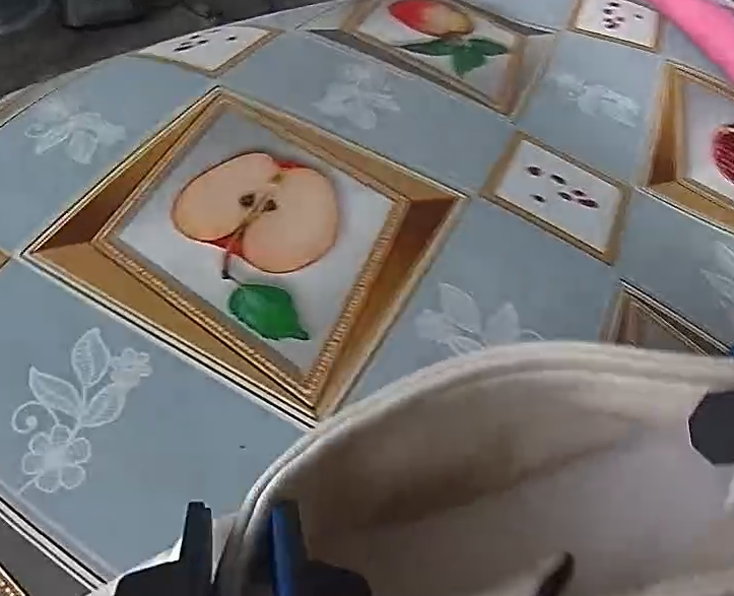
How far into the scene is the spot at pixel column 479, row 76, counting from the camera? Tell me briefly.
34.7 centimetres, roughly.
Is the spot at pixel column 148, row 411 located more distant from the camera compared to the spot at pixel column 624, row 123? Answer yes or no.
no
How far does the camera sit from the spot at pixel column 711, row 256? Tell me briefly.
Approximately 28.4 centimetres.
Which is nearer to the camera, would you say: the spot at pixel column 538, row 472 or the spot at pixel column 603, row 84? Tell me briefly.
Pretty sure it's the spot at pixel column 538, row 472.
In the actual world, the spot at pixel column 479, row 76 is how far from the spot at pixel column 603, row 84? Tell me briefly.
That's roughly 8.7 centimetres.
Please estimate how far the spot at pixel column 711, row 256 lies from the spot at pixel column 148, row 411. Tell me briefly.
Close to 27.1 centimetres.
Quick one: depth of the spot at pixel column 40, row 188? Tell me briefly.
23.8 centimetres from the camera.
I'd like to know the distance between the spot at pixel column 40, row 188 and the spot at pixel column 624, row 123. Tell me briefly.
Close to 31.5 centimetres.
